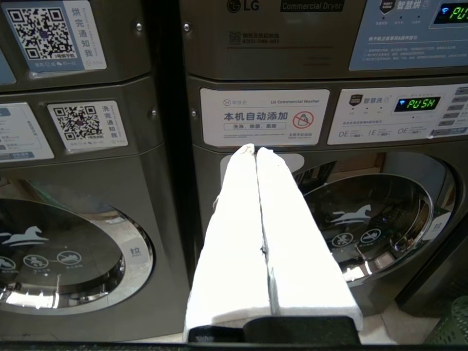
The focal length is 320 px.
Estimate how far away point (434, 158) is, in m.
0.62
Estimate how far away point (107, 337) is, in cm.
110.2
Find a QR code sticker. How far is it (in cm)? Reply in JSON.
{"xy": [77, 117], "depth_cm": 49.3}
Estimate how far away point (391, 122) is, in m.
0.54
